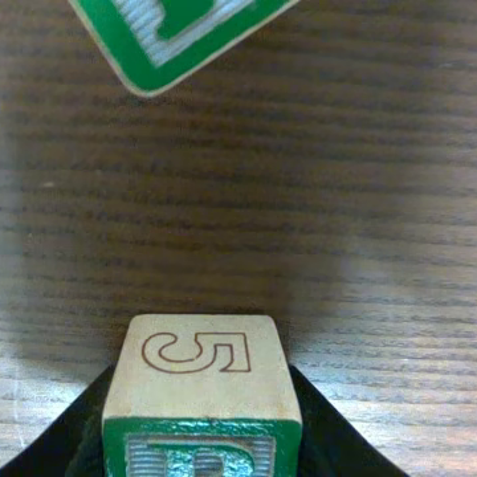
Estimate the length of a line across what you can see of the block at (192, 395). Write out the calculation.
Physical span ≈ 3.1 cm
Opposite edges: (107, 395), (294, 395)
Span in pixels = 294 - 107 = 187 px
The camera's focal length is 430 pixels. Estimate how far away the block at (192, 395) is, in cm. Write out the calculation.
Distance from the camera = focal length · physical span / span in pixels = 430 · 3.1 / 187 = 7.1 cm
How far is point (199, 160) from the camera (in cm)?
8.1
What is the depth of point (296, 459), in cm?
6.7
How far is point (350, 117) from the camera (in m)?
0.080
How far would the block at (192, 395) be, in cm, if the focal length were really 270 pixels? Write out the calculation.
Distance from the camera = focal length · physical span / span in pixels = 270 · 3.1 / 187 = 4.5 cm
